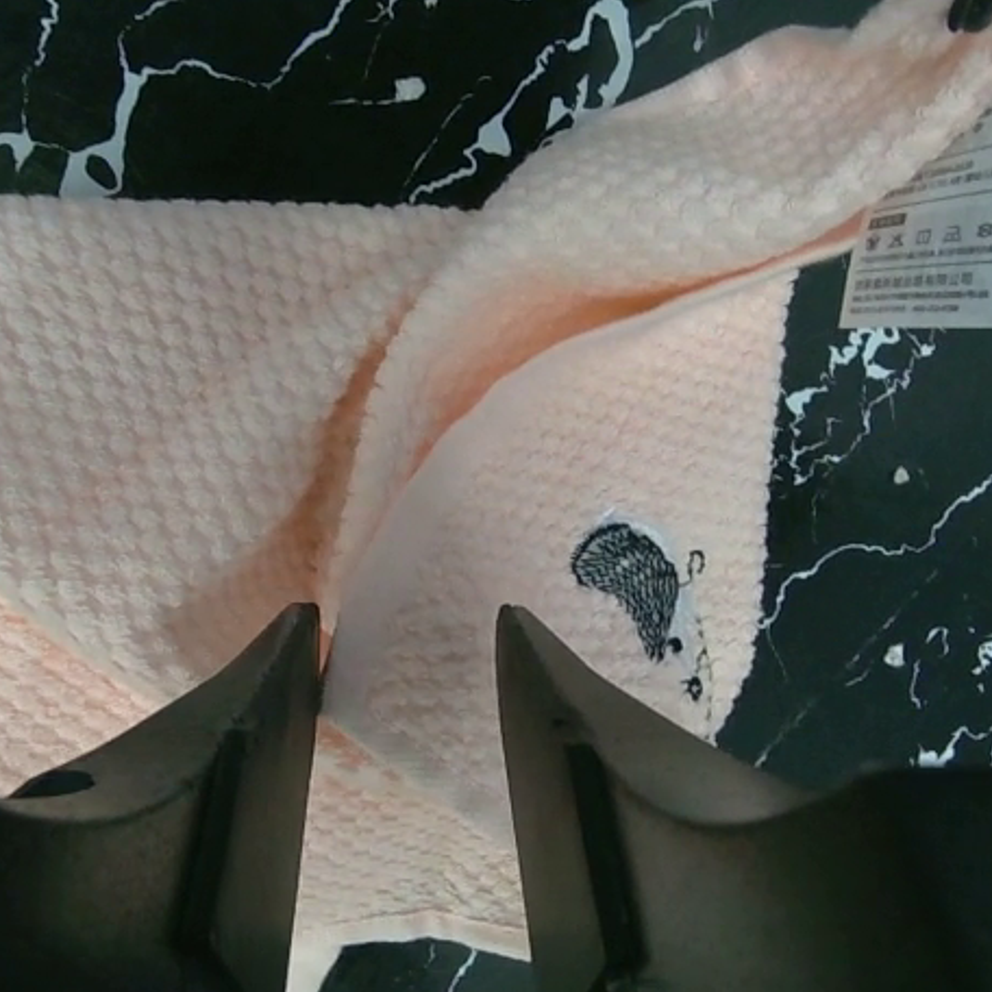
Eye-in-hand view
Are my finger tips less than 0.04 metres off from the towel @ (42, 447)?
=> No
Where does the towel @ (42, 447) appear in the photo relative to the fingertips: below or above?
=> Above
